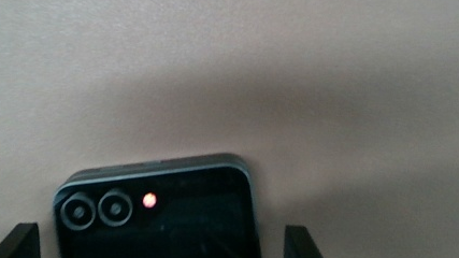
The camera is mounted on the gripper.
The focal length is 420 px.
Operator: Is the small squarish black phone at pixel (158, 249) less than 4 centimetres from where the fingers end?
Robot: Yes.
